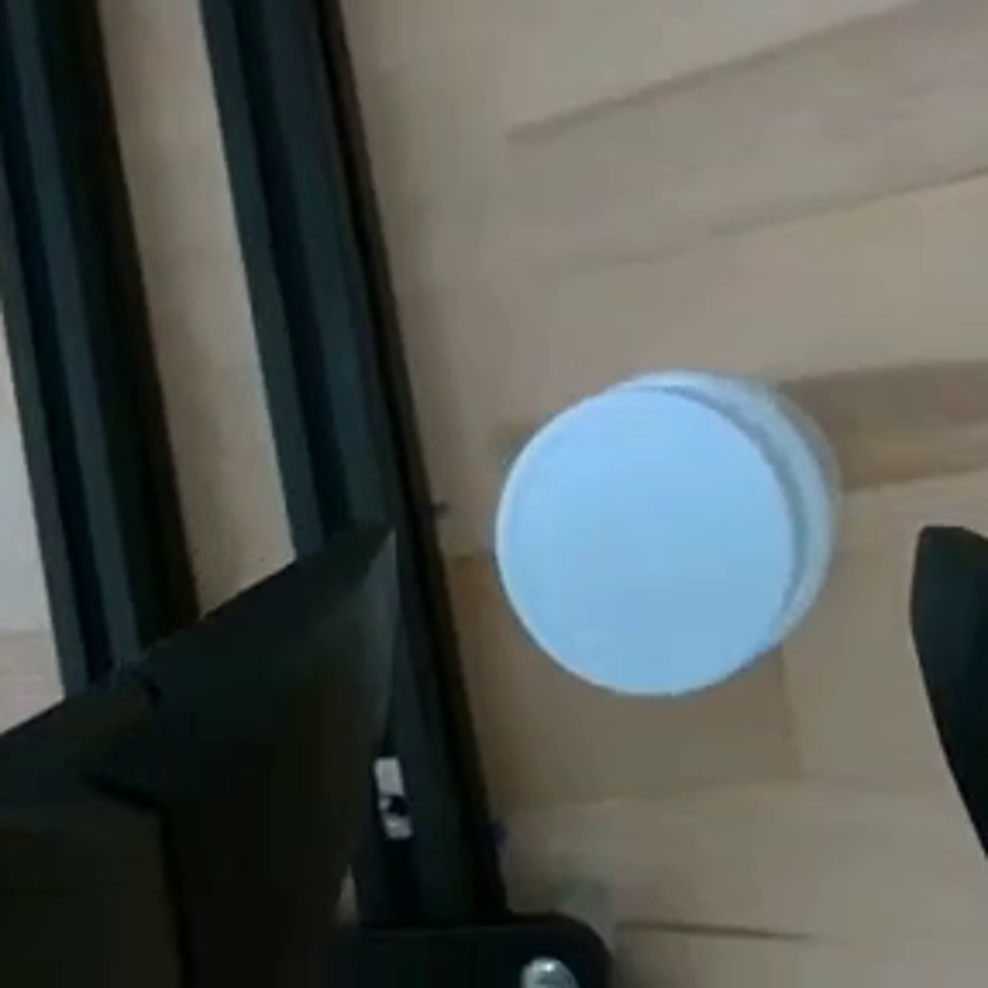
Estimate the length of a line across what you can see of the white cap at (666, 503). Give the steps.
Real size ≈ 3.9 cm
Edges: (666, 376), (666, 693)
Apparent size = 693 - 376 = 317 px
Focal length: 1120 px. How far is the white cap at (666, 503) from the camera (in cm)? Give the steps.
Depth = focal length · real size / apparent size = 1120 · 3.9 / 317 = 13.8 cm
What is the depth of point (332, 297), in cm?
20.4
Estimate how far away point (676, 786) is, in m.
0.20
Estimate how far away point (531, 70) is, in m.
0.21
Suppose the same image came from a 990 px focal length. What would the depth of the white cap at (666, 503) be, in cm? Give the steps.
Depth = focal length · real size / apparent size = 990 · 3.9 / 317 = 12.2 cm
